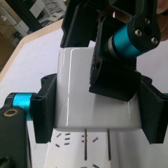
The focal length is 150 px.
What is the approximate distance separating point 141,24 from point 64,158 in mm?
166

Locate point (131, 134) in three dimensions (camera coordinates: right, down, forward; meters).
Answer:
(0.060, 0.063, 0.192)

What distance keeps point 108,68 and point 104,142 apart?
121 mm

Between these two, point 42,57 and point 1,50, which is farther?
point 1,50

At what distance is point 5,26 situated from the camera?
8.287 ft

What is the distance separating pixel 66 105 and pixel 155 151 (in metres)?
0.138

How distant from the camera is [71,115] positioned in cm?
8.3

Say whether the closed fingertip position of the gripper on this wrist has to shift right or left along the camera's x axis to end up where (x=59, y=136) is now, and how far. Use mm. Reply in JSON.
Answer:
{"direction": "left", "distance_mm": 41}

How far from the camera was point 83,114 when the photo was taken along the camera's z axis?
0.275 ft

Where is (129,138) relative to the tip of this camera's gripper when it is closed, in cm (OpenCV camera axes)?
(4.9, 6.1, 7.6)

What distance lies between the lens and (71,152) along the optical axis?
18.2 centimetres

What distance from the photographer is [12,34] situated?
8.556 ft

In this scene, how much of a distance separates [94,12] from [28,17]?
1538mm

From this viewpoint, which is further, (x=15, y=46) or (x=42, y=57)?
(x=15, y=46)

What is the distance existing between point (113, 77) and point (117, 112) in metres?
0.022

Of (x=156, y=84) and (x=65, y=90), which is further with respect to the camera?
(x=156, y=84)

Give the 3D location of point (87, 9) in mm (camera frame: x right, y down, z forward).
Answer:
(3, -74, 151)

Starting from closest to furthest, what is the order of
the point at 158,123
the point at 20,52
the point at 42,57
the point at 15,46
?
the point at 158,123 → the point at 42,57 → the point at 20,52 → the point at 15,46

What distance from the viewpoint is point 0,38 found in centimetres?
241.0

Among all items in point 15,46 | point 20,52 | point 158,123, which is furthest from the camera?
point 15,46

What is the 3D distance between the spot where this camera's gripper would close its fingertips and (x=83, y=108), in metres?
0.031

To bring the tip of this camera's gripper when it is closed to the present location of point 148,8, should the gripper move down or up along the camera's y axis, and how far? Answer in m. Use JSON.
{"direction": "up", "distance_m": 0.054}

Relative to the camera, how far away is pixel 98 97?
8.8 cm

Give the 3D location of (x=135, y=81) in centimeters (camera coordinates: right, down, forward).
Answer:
(2.8, -0.1, 8.3)

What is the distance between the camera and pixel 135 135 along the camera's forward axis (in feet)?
0.621

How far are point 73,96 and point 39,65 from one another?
1.163ft

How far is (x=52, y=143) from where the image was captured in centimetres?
20.3
